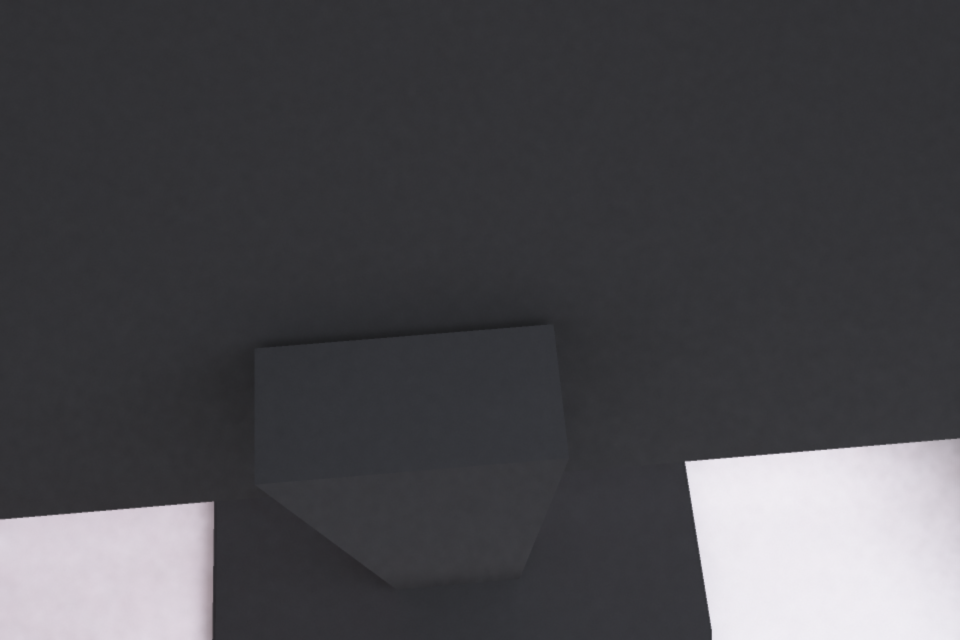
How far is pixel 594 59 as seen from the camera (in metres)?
0.098

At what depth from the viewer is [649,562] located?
1.376 ft

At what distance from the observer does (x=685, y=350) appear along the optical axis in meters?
0.200

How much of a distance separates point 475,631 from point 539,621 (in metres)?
0.029

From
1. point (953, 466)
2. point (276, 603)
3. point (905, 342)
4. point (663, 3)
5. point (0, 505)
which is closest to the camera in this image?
point (663, 3)

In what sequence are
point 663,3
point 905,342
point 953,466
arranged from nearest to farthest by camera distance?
point 663,3, point 905,342, point 953,466

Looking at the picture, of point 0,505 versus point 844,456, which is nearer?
point 0,505

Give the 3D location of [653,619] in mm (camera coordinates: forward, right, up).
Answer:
(411, 76, -132)

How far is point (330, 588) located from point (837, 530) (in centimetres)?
23.5

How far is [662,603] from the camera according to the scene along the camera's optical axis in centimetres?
41.3

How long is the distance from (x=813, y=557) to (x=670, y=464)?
77 mm

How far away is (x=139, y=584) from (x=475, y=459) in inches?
12.65

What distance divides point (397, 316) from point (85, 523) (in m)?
0.335

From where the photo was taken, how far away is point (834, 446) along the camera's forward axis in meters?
0.321

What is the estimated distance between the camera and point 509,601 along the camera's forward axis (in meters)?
0.414

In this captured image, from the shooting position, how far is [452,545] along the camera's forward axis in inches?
10.76

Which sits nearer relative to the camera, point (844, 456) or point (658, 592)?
point (658, 592)

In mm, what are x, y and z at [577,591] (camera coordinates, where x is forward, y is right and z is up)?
(415, 43, -121)

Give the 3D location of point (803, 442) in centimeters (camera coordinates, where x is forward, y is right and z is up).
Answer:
(30.9, 10.7, -4.1)

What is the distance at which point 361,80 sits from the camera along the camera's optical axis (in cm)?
9.8

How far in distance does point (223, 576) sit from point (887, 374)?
30.3 cm

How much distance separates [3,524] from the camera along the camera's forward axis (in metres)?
0.437
